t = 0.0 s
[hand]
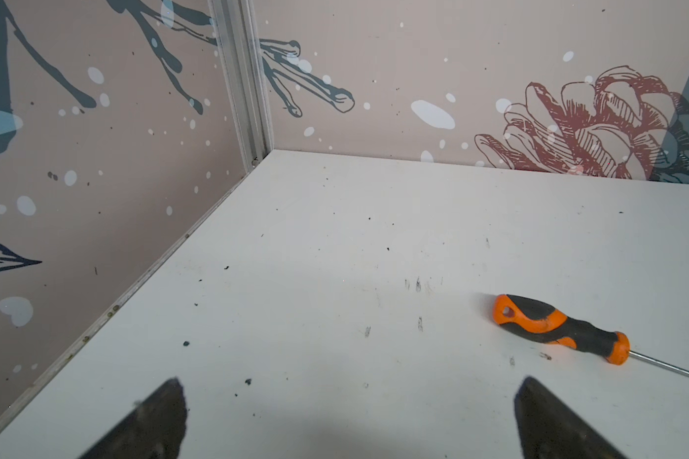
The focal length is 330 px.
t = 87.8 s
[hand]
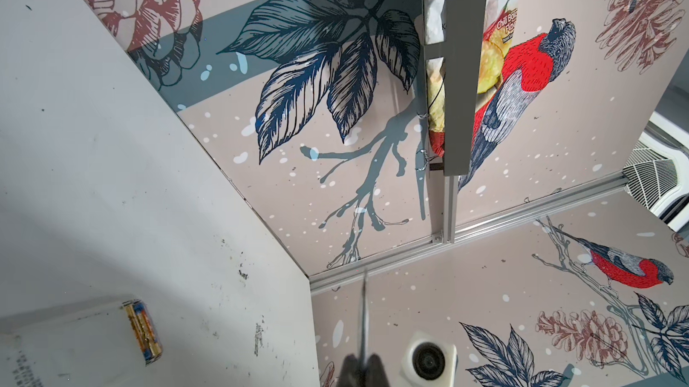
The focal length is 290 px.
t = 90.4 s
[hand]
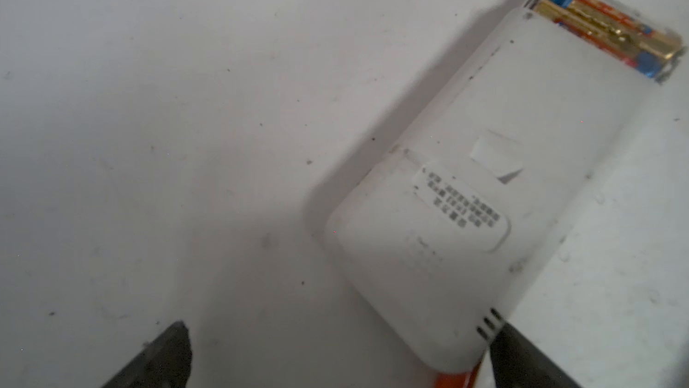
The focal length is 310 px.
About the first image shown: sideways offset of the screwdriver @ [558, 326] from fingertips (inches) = right by 5.6
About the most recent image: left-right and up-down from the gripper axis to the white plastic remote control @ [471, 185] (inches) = right by 1.6, then up by 1.5
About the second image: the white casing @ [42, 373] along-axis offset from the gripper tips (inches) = 1.7
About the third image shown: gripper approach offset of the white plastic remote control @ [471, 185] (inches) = 0.7
